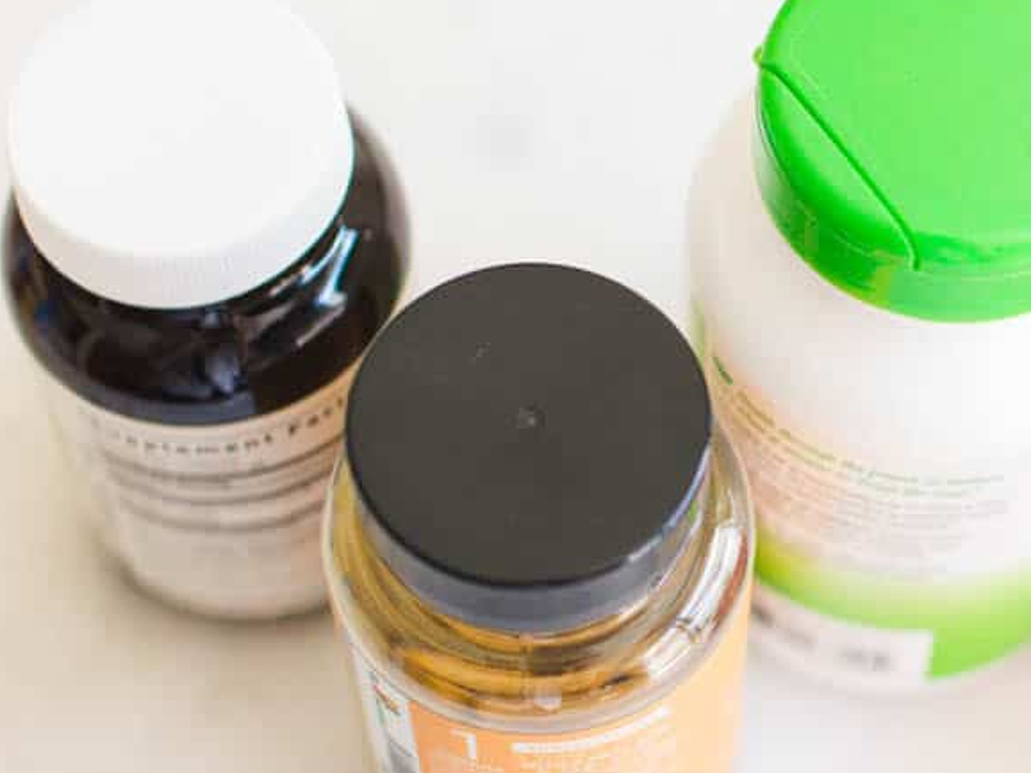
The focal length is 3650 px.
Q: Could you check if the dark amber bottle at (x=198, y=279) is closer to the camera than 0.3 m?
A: no
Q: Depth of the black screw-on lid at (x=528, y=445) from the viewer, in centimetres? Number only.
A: 43.8
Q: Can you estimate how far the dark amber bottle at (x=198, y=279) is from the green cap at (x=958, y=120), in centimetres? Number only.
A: 9.7
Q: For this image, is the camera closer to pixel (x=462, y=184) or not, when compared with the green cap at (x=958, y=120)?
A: no
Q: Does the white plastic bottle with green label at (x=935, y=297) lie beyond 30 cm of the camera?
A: yes
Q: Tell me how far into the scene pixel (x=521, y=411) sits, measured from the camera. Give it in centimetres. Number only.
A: 44.0
